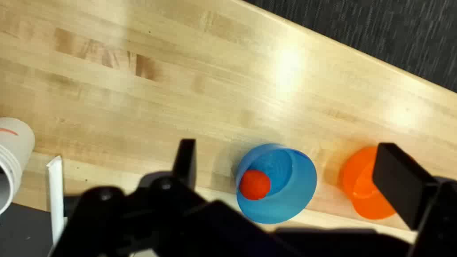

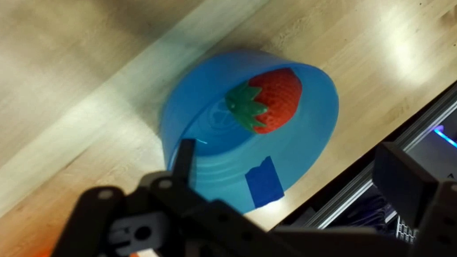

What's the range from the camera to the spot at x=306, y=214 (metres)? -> 0.706
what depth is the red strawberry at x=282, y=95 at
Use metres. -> 0.189
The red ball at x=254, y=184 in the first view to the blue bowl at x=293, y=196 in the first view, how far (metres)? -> 0.085
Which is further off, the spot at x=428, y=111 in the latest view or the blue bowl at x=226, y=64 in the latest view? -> spot at x=428, y=111 in the latest view
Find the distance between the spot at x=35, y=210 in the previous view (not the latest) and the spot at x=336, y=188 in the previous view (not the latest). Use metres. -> 0.445
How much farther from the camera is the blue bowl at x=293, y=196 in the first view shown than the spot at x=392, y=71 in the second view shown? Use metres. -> 0.190
